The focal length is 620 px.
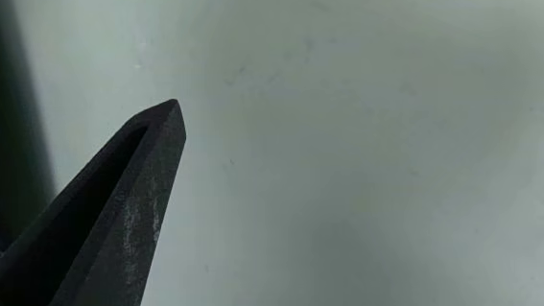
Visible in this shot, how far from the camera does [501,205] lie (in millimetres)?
206

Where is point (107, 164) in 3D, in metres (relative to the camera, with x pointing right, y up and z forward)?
(-0.025, -0.002, 0.101)

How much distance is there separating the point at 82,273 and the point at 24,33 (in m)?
0.196

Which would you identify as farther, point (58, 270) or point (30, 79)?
point (30, 79)

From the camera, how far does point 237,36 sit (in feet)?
0.760

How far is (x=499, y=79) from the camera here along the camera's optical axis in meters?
0.208

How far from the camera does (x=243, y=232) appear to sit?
0.753 feet

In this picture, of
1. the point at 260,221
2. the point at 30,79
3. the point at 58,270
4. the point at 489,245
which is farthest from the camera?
the point at 30,79

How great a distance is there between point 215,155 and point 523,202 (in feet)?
0.364

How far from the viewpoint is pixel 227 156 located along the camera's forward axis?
232 millimetres

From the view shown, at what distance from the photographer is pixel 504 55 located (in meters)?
0.207

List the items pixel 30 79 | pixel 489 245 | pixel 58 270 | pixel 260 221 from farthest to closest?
1. pixel 30 79
2. pixel 260 221
3. pixel 489 245
4. pixel 58 270

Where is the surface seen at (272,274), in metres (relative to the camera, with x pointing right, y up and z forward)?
(0.001, -0.044, 0.226)

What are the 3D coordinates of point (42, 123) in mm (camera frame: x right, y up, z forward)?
(-85, 11, 250)

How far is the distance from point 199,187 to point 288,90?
0.158 feet

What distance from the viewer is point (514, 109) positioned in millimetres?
206

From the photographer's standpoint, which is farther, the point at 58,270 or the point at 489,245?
the point at 489,245

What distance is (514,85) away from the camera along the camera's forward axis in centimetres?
20.6

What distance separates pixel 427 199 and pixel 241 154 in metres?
0.069

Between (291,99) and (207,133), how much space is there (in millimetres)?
33

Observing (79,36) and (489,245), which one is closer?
(489,245)

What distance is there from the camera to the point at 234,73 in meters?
0.232

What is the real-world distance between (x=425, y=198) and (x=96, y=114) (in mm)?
126
